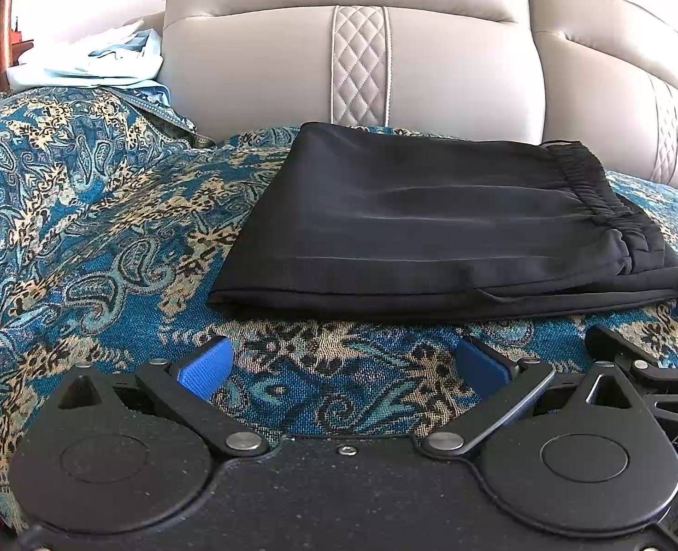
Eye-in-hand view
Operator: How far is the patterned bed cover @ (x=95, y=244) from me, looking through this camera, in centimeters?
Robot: It's about 22.8 centimeters away.
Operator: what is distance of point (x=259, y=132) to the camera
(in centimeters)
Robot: About 46.7 centimeters from the camera.
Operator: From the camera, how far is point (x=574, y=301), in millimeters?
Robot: Depth: 154 millimeters.
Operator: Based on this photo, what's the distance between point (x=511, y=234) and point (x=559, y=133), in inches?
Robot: The distance is about 18.1 inches.
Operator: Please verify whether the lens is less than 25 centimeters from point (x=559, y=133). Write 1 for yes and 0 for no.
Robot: 0
